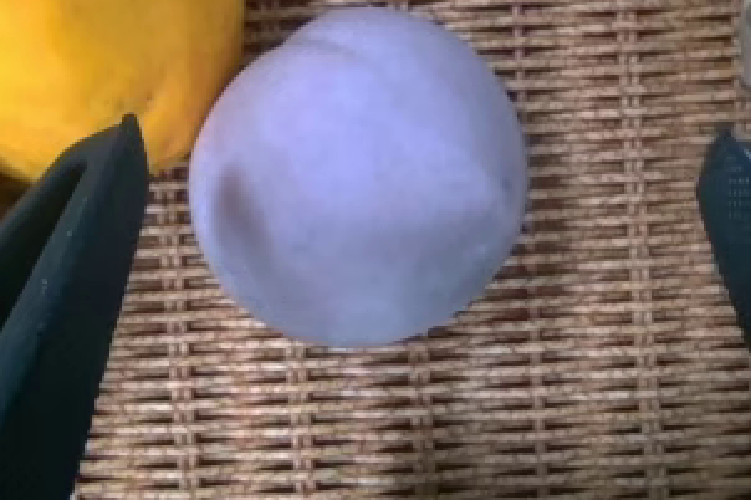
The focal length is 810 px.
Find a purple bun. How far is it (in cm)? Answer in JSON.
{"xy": [356, 175], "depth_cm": 14.4}
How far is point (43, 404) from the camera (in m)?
0.093
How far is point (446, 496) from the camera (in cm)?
19.6
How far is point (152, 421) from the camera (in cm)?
19.5
